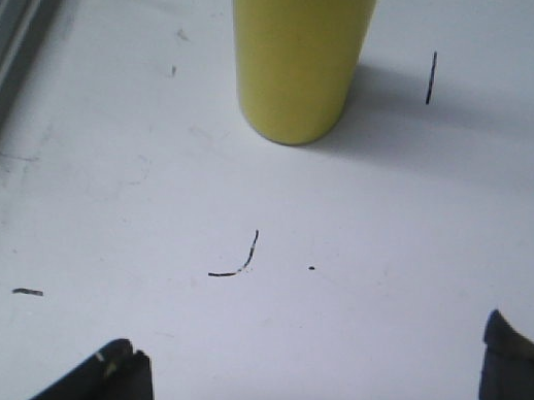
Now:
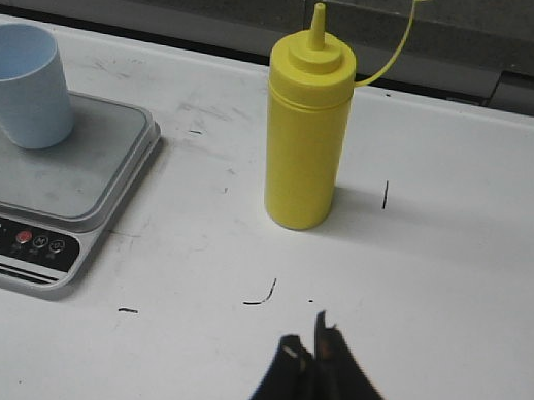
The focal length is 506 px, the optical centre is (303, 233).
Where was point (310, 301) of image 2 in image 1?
[311, 268]
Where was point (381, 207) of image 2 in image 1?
[425, 102]
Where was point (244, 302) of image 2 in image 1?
[210, 273]
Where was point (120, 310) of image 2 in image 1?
[15, 292]
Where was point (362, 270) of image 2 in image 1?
[391, 214]
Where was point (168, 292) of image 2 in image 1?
[89, 258]
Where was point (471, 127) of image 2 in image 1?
out of view
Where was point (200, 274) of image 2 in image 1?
[139, 227]
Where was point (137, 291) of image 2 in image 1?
[39, 257]
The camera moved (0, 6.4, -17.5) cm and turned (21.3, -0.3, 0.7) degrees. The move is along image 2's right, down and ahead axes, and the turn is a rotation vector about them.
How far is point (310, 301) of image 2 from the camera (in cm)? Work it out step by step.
Match in image 1: (311, 268)
Lens distortion: small
Corrected for the turn = (311, 268) rotated by (-21.3, 0.3, -0.7) degrees = (316, 472)
Disparity in y = 472 - 301 = 171 px
Pixels from centre = 472 - 233 = 239 px
Depth = (focal length * move down - pixels from centre * move ahead) / disparity = (506 * 6.4 - 239 * (-17.5)) / 171 = (3238.4 - (-4182.5)) / 171 = 7420.9 / 171 = 43.4 cm
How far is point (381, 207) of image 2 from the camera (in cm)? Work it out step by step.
Match in image 1: (425, 102)
Lens distortion: small
Corrected for the turn = (425, 102) rotated by (-21.3, 0.3, -0.7) degrees = (424, 292)
Disparity in y = 292 - 207 = 85 px
Pixels from centre = 292 - 233 = 59 px
Depth = (focal length * move down - pixels from centre * move ahead) / disparity = (506 * 6.4 - 59 * (-17.5)) / 85 = (3238.4 - (-1032.5)) / 85 = 4270.9 / 85 = 50.2 cm
